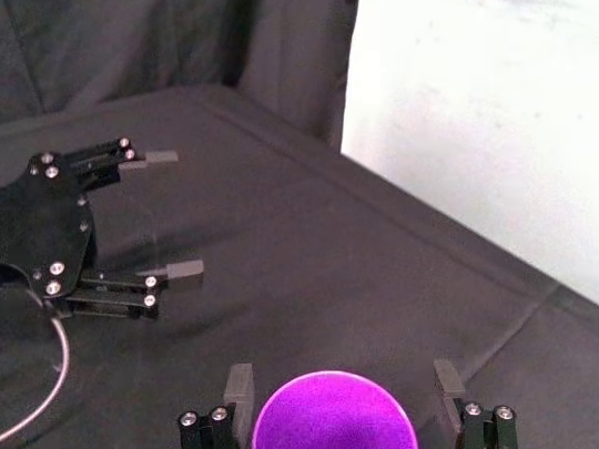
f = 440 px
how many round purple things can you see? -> just one
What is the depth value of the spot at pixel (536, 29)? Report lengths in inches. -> approx. 22.1 in
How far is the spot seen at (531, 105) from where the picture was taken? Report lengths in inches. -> approx. 23.6 in
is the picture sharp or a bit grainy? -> it's a bit soft and grainy, though the main shapes are still clear.
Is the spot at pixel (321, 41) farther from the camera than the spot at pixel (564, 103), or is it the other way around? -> the spot at pixel (321, 41)
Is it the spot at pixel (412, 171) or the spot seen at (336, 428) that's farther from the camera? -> the spot at pixel (412, 171)
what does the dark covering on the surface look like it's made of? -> it looks like some kind of fabric, with visible creases.
